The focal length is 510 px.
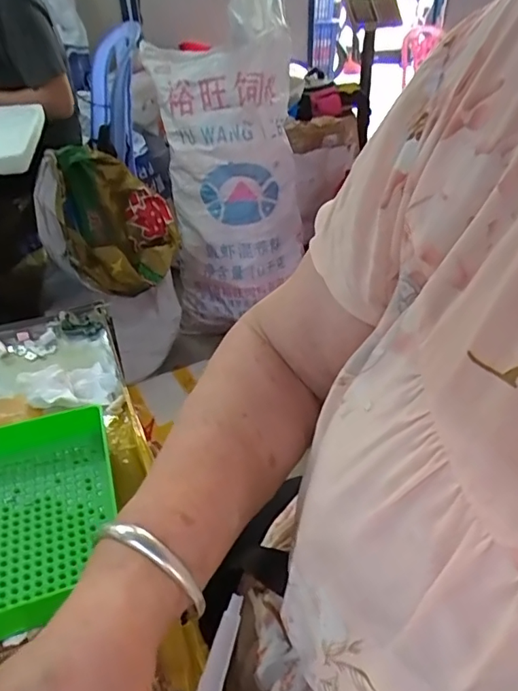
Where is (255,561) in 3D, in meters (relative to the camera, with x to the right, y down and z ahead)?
(-0.002, 0.147, 0.348)

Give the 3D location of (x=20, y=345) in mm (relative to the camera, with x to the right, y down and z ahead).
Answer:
(-241, 0, 516)

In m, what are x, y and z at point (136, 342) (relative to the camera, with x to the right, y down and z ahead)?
(-0.356, -0.009, 1.482)

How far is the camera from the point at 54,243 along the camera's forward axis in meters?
1.14

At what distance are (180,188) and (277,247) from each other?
321mm

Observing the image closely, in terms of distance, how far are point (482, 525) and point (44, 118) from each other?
1.43 metres

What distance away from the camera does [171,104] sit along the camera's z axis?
128.7 cm

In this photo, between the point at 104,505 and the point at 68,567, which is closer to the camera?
the point at 68,567

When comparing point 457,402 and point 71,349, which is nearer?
point 457,402

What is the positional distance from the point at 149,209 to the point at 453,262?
4.102 ft

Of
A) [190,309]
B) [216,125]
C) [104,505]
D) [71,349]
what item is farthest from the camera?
[190,309]

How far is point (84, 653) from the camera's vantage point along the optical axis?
188 millimetres

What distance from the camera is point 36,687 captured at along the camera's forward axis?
178mm

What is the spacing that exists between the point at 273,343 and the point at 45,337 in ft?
0.97

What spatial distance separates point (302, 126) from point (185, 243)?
0.58 meters

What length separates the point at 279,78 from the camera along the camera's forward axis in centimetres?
134.0

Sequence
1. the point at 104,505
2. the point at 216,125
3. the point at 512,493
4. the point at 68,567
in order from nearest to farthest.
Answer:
the point at 512,493 < the point at 68,567 < the point at 104,505 < the point at 216,125

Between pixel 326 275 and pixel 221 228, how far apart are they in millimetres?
1220

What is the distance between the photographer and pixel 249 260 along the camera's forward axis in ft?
4.84

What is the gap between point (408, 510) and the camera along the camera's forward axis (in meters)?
0.19

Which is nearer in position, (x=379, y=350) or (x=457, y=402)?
(x=457, y=402)

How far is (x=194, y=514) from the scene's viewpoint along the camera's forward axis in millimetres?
248

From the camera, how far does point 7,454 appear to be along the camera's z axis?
15.44 inches
